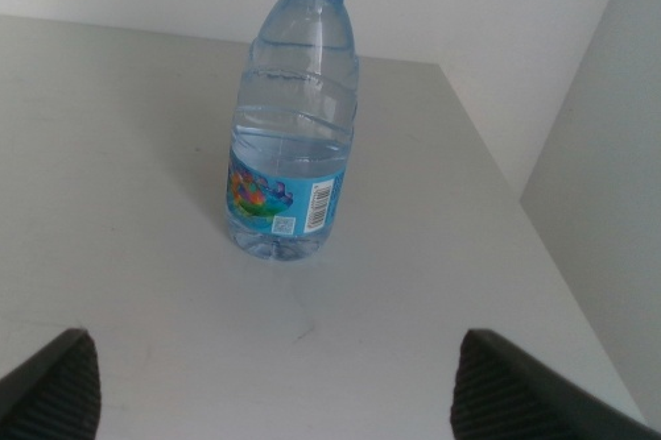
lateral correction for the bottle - right
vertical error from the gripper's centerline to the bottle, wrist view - 2.4 centimeters up
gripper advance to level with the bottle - 18.6 centimeters
